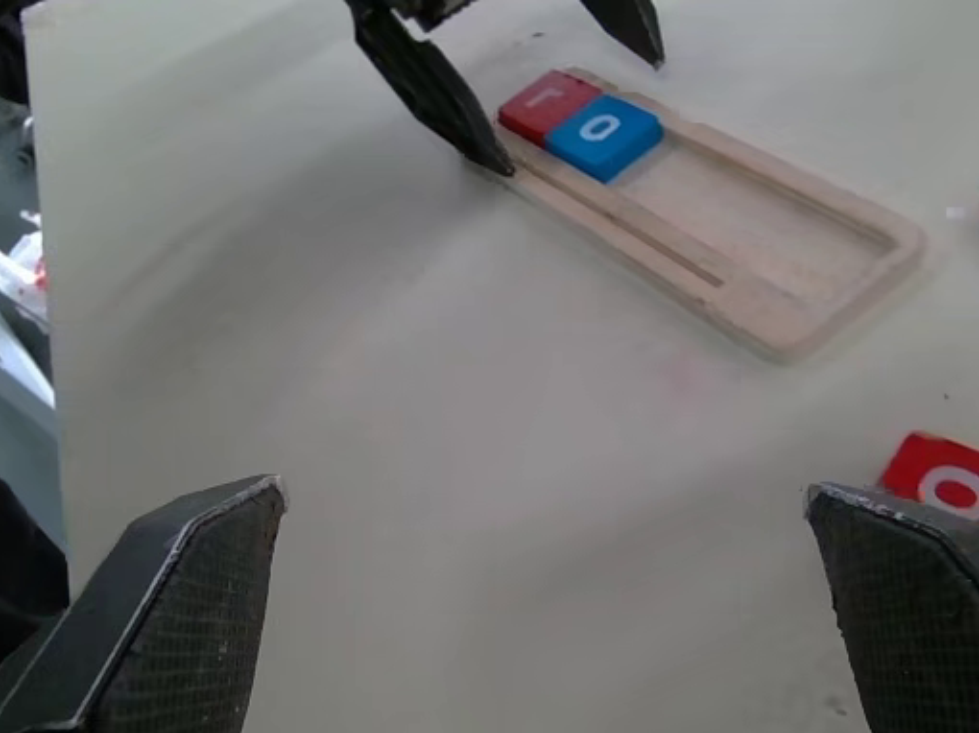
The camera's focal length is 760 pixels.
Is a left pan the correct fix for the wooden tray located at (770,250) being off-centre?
no
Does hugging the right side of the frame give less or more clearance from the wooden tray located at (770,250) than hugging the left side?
less
